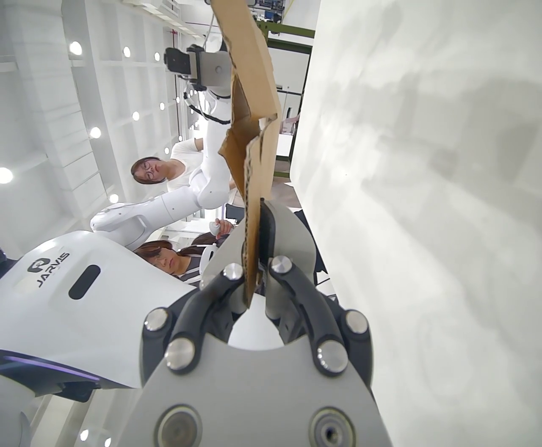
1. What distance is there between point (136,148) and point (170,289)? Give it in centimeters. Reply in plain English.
The real-world distance between point (136,148) and point (170,289) is approximately 628 cm.
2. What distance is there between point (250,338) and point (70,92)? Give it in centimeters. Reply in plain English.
The real-world distance between point (250,338) and point (70,92) is approximately 549 cm.
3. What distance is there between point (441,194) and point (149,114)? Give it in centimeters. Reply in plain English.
The real-world distance between point (441,194) and point (149,114) is approximately 707 cm.
